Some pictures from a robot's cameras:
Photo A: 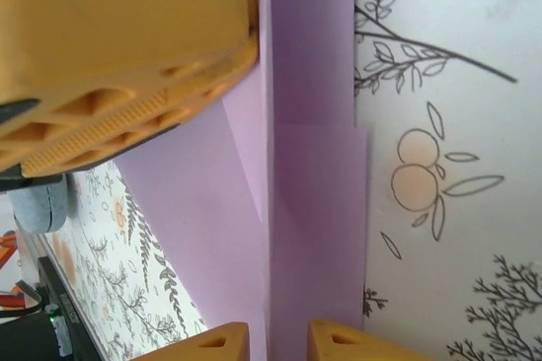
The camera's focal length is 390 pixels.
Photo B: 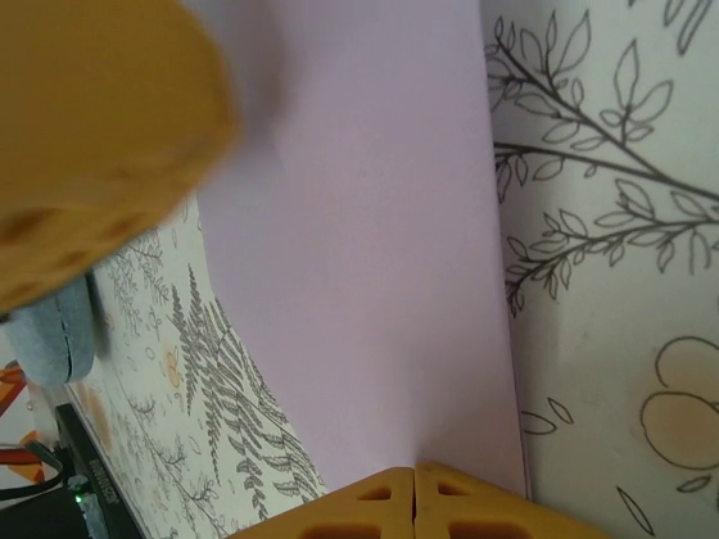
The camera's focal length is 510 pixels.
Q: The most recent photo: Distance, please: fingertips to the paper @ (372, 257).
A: approximately 4.4 cm
